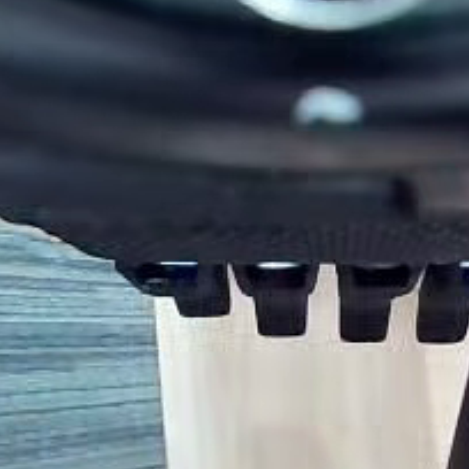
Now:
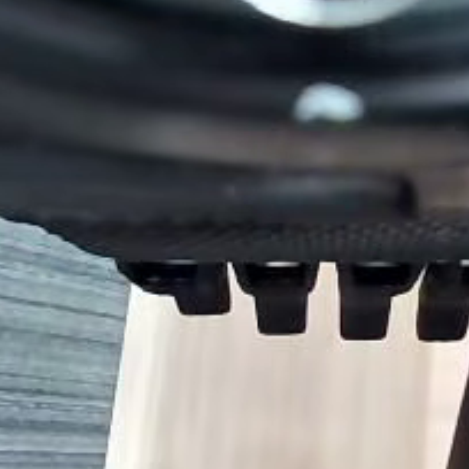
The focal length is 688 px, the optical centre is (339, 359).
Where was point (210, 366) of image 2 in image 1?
out of view
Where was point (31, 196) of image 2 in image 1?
on the gripper
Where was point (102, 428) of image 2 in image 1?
out of view
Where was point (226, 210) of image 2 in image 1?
on the gripper
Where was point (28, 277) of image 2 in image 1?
[81, 461]
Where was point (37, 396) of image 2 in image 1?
out of view
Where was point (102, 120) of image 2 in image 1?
on the gripper
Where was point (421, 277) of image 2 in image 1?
on the gripper
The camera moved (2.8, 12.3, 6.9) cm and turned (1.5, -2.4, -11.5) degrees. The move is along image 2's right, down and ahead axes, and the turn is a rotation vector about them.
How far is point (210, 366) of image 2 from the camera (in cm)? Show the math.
Match in image 1: out of view, so can't triangulate
Depth ≈ 56.0 cm
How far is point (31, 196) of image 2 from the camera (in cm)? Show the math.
Match in image 1: it moves with the camera, so can't triangulate
Depth ≈ 6.0 cm
